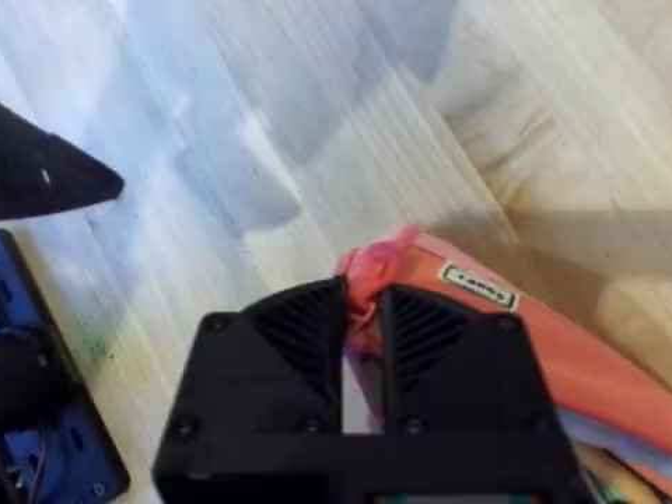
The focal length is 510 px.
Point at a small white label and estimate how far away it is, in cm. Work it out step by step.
Location: (465, 279)
Endpoints: (441, 269), (515, 303)
Size in pixels = sqrt((515 - 441)^2 + (303 - 269)^2) = 81 px
Real size: about 3.3 cm
Depth = focal length * real size / size in pixels = 510 * 3.3 / 81 = 20.8 cm
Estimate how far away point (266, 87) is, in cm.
30.3
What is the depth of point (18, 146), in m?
0.148
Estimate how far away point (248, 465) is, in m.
0.117
